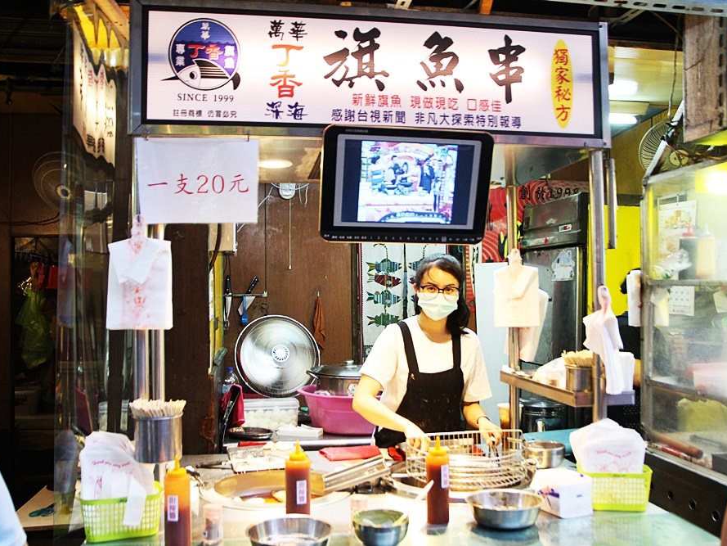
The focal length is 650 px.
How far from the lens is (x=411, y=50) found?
2.29 m

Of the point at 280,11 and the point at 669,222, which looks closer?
the point at 280,11

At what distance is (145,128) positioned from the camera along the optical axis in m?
2.14

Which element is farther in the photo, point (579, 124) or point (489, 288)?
point (489, 288)

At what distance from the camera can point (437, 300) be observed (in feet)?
10.7

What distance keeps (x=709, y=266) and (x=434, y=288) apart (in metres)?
1.66

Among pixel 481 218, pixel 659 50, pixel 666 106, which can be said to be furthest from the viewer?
pixel 666 106

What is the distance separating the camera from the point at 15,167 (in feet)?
21.2

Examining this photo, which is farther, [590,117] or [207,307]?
[207,307]

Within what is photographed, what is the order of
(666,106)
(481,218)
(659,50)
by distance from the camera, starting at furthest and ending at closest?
1. (666,106)
2. (659,50)
3. (481,218)

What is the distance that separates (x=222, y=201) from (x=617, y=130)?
18.1 feet

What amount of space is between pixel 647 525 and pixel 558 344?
11.2 ft

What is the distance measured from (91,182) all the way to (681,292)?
10.7 ft

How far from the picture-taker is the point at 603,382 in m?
2.36

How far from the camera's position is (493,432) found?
2655mm

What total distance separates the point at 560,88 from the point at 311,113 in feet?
3.01

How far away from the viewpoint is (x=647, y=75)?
4.19 m

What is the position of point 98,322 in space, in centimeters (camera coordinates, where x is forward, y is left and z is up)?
(244, 99, -18)

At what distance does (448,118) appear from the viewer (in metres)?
2.32

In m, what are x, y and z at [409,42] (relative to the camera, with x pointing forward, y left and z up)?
(2.29, -0.16, 0.81)

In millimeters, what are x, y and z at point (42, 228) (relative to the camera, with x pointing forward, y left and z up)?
(6486, 3206, 440)

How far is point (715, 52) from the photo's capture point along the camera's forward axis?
2.80 metres

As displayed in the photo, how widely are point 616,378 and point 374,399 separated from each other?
1.23 metres
